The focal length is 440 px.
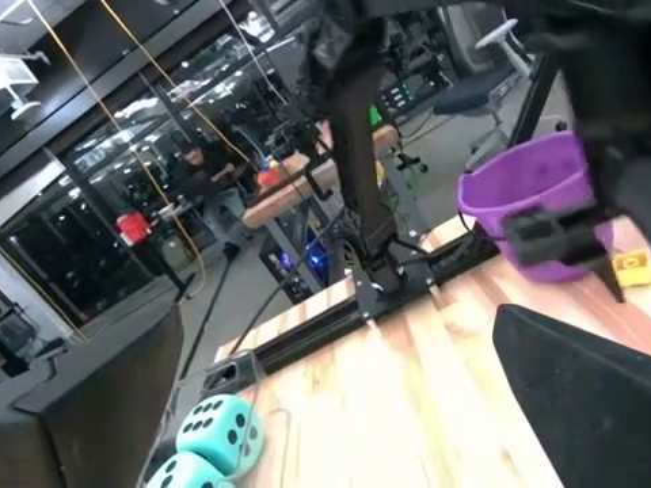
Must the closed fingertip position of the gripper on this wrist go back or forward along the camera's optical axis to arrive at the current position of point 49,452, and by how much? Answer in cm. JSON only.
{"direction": "back", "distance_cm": 5.3}

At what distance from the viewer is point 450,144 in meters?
3.893

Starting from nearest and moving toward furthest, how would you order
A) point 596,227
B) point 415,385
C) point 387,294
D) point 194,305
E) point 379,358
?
point 596,227
point 415,385
point 379,358
point 387,294
point 194,305

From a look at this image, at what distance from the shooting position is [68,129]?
448.7 centimetres

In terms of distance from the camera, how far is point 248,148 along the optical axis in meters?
4.617

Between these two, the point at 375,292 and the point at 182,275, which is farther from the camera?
the point at 182,275

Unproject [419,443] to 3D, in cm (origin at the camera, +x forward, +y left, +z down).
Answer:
(45.6, -9.7, 20.7)

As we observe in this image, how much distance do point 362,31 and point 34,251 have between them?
560.6cm

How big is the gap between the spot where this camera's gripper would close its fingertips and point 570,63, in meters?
0.240

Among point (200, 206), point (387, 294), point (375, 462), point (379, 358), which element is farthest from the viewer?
point (200, 206)

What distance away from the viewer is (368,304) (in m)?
0.701

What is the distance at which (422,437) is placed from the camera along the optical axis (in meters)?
0.460

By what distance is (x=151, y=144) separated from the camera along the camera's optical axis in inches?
179.93

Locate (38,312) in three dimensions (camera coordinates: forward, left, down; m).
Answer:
(4.850, 3.301, 0.788)

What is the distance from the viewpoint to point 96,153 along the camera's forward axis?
458.5cm

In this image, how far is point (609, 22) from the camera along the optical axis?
0.233 meters

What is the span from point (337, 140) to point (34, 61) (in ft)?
16.635

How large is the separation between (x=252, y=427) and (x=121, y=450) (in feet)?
1.779

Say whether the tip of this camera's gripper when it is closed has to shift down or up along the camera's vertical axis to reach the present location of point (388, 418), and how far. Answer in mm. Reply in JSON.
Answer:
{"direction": "down", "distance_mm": 181}

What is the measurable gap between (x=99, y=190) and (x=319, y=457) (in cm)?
493.9

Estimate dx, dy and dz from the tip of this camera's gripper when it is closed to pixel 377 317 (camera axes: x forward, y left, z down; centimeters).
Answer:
(57.3, -7.5, 9.4)

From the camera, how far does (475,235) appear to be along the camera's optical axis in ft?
2.190

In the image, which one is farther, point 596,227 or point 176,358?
point 596,227

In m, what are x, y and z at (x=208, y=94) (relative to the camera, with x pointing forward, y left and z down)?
(4.443, 1.203, -1.532)

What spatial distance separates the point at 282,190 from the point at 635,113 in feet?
5.780

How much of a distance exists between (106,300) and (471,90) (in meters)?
4.498
